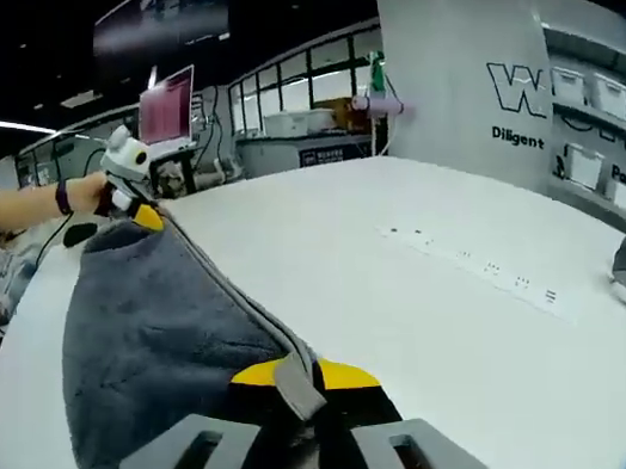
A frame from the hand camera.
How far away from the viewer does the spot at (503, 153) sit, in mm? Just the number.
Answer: 1722
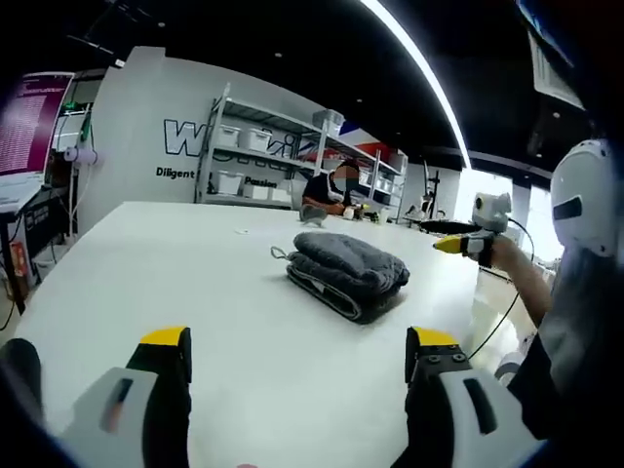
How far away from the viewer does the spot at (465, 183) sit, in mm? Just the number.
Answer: 4563
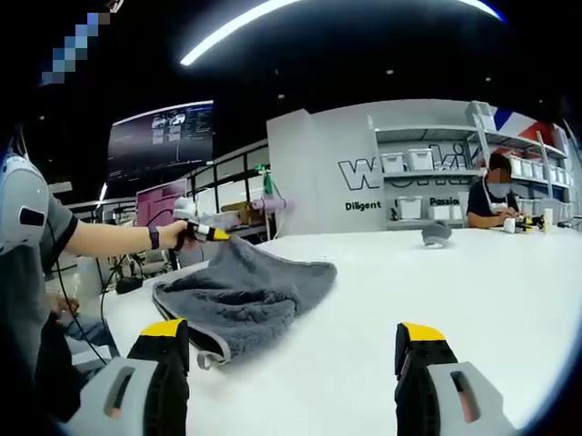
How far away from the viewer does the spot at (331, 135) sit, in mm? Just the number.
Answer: 2636
